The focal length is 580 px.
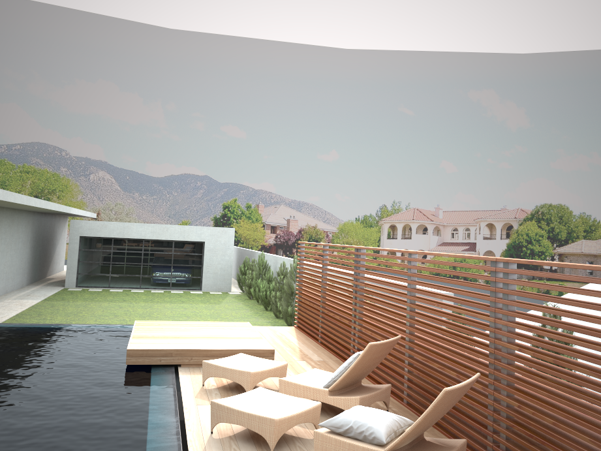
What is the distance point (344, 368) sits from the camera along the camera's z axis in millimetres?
6039

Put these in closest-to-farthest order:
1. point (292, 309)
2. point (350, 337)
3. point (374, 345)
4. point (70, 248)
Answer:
point (374, 345) → point (350, 337) → point (292, 309) → point (70, 248)

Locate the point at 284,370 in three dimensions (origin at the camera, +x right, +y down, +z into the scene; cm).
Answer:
(-20, 175, 715)

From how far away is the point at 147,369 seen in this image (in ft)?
25.6

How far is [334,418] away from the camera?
4.74 m

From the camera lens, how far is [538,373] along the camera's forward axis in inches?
178

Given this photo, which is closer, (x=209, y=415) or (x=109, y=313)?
(x=209, y=415)

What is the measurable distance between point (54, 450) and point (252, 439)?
65.1 inches

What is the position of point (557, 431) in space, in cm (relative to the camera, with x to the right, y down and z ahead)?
(184, 147, 423)

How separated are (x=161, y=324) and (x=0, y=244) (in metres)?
12.2

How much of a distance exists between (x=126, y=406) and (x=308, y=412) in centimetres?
204

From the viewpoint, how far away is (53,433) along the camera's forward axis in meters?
5.28

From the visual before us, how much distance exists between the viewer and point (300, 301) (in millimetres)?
11729

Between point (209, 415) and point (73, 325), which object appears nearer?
point (209, 415)

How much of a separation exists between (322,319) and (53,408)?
494cm

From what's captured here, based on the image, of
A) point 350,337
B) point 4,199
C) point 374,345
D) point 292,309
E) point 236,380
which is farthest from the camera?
point 292,309

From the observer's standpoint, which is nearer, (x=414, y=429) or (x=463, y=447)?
(x=414, y=429)

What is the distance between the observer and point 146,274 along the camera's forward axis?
2474 cm

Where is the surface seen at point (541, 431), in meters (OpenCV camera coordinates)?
(1.75, 1.49, 4.29)

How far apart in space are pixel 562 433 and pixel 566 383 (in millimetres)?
344

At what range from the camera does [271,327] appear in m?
11.8

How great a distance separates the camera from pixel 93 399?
634 centimetres

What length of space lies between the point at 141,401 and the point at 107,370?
1521 mm
